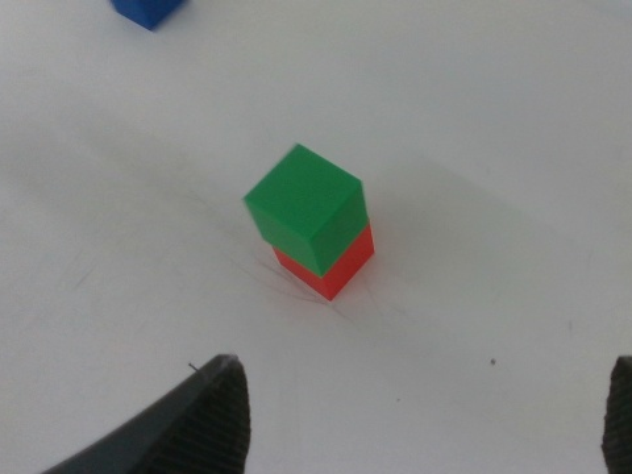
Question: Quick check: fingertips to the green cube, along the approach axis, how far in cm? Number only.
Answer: 23.4

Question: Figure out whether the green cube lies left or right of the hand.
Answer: left

